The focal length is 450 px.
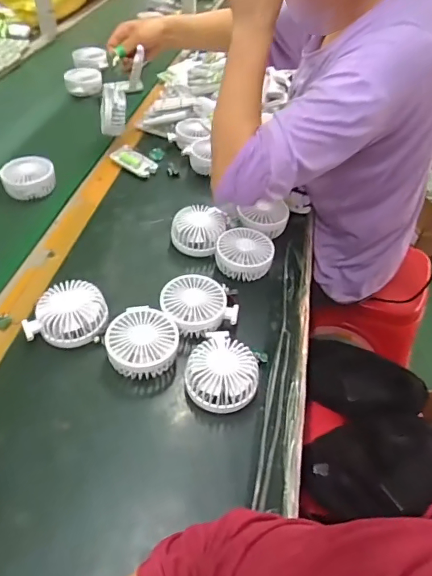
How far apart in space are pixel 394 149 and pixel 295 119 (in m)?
0.194

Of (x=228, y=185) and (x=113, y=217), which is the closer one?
(x=228, y=185)

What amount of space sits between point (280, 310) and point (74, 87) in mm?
831

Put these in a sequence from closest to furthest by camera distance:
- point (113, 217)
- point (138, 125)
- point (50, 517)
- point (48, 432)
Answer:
point (50, 517), point (48, 432), point (113, 217), point (138, 125)

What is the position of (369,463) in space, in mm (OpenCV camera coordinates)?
(240, 273, 698)

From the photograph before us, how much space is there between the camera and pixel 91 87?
111.5 centimetres

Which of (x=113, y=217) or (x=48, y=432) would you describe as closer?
(x=48, y=432)

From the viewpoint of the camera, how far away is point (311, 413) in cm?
82.9

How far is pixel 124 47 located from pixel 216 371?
673 millimetres

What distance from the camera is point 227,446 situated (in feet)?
1.686

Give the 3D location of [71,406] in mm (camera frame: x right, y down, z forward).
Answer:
(-172, 141, 536)

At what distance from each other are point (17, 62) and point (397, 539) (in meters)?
1.407

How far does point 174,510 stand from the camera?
483 mm

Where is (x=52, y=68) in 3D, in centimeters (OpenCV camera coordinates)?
(-45.0, -60.3, 121.8)

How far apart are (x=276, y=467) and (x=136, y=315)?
0.819 feet

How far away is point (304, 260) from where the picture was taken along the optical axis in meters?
0.739

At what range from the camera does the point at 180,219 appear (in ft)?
2.370

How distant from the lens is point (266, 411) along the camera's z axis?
538 millimetres

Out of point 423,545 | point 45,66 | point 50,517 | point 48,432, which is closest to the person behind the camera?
point 423,545

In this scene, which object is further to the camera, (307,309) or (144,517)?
(307,309)

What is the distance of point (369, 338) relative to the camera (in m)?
1.024

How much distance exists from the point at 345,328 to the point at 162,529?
2.329 feet

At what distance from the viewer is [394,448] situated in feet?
2.324
